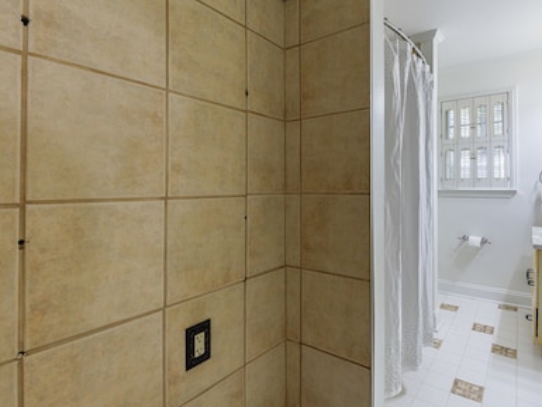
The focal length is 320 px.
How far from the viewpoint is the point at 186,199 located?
2.94ft

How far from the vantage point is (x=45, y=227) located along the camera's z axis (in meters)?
0.64

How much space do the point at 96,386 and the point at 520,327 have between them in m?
2.92

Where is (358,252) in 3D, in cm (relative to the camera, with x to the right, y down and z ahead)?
(30, 16, 108)

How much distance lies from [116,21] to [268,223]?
75cm

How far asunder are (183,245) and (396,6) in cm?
221

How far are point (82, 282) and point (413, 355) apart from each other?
1.87m

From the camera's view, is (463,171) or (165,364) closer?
(165,364)

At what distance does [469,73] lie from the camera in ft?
9.78

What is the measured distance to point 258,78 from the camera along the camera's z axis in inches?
43.3

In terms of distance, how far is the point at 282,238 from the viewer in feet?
4.02

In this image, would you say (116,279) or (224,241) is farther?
(224,241)

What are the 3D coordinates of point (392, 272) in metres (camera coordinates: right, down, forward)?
(0.60, 0.33, 1.57)

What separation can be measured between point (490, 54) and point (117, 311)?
3504mm

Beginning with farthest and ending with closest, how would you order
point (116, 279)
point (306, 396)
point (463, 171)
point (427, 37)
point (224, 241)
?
point (463, 171), point (427, 37), point (306, 396), point (224, 241), point (116, 279)

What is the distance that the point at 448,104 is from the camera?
310cm

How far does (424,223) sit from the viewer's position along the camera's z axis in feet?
6.41

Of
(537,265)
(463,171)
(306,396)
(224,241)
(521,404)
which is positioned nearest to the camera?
(224,241)

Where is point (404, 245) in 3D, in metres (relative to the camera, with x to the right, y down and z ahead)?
(0.78, 0.24, 1.84)

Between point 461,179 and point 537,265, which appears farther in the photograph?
point 461,179

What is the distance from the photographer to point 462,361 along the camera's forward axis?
203 cm

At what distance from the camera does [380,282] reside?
3.62 ft

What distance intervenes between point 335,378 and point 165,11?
1281mm
